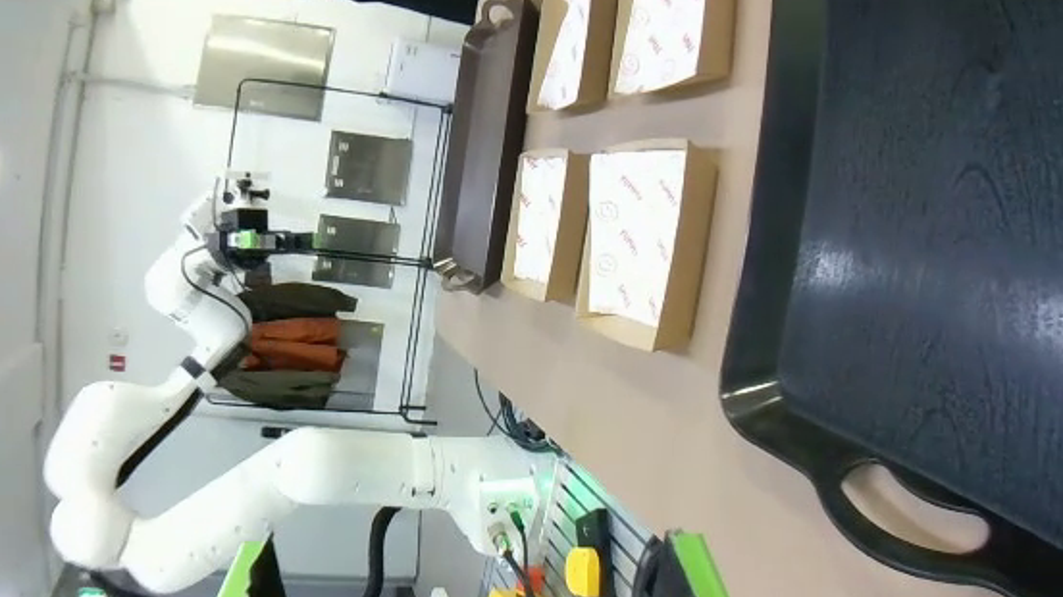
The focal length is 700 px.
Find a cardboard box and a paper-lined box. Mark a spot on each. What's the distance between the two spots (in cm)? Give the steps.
Cardboard box: at (565, 233), depth ≈ 63.7 cm
Paper-lined box: at (553, 178), depth ≈ 65.0 cm
Difference across the image ≈ 5.8 cm
Depth difference = 65.0 − 63.7 = 1.3 cm
Straight-line distance = √(difference across the image² + depth difference²) = √(5.8² + 1.3²) = 5.9 cm
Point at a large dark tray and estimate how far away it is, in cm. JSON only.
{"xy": [900, 339], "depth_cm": 27.9}
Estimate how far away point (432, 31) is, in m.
4.216
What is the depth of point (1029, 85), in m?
0.201
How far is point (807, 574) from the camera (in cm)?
32.8
